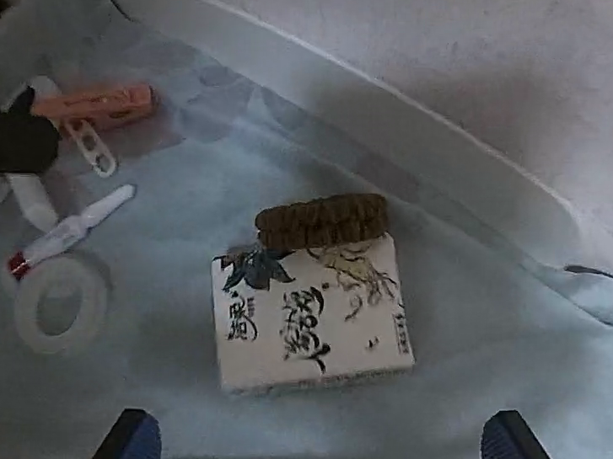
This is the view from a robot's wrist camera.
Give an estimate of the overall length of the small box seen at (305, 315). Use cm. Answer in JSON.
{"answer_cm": 6.0}

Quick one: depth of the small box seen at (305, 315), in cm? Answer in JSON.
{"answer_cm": 16.1}

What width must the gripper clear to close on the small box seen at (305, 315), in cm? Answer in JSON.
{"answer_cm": 4.2}

